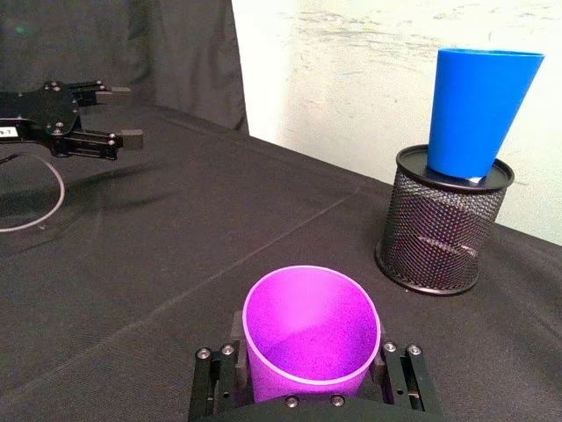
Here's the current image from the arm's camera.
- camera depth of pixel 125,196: 41.4 centimeters.
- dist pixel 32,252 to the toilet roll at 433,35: Not in view.
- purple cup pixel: 312,328
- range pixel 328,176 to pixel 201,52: 53.9 centimeters.
